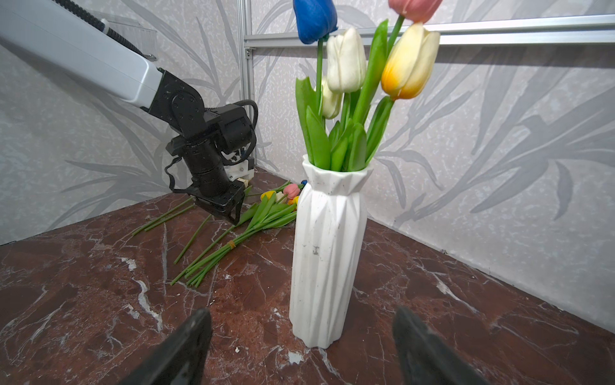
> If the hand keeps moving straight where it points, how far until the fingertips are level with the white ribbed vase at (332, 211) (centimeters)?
Approximately 12.8 cm.
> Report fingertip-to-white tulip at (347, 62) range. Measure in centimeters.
It's 17.7 cm.
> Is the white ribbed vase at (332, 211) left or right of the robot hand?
Right for the white ribbed vase at (332, 211).
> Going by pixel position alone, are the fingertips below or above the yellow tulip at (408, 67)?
The fingertips appear below the yellow tulip at (408, 67) in the camera image.
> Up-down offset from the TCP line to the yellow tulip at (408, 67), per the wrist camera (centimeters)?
Just 9.4 cm up.
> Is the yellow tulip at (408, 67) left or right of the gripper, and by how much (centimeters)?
Best guess: 8.1 cm right.
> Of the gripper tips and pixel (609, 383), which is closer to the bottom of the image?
Pixel (609, 383) is closer to the bottom edge than the gripper tips.
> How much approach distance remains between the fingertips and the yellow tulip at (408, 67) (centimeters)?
Close to 11.5 cm.
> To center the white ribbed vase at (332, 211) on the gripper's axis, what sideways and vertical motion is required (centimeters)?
It's 3.5 cm right and 2.7 cm down in the gripper's frame.
